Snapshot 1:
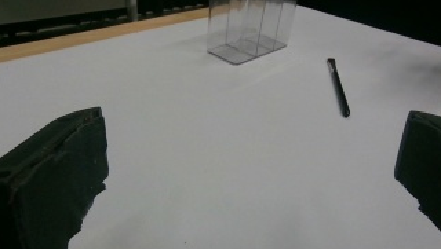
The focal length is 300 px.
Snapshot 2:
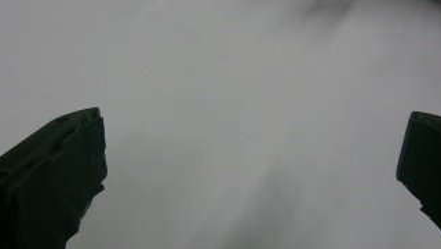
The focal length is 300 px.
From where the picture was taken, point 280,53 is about 252 mm away.
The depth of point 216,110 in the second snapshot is 202 mm.
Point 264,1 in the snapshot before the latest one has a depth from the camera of 372 mm.
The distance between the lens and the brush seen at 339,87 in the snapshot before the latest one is 362 mm.
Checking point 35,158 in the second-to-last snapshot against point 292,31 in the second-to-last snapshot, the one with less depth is point 35,158 in the second-to-last snapshot.
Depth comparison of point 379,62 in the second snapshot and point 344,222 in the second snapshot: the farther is point 379,62 in the second snapshot.
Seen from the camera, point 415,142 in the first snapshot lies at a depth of 81 mm.
